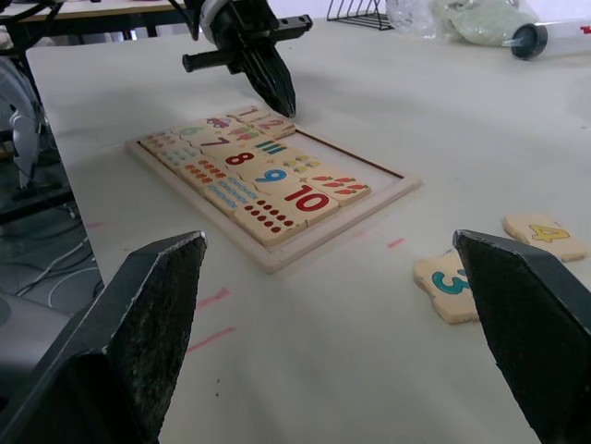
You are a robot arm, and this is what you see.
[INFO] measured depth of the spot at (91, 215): 8.7 inches
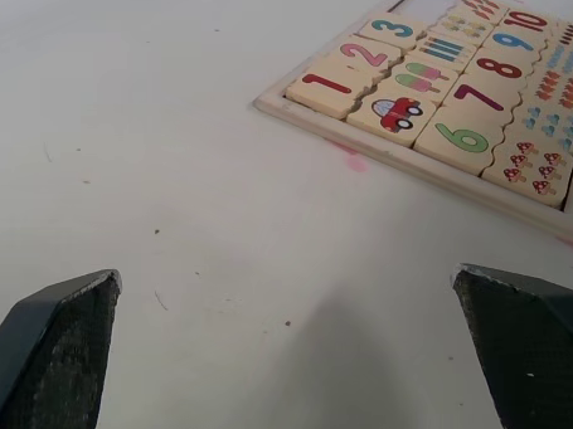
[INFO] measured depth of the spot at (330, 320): 5.3 inches
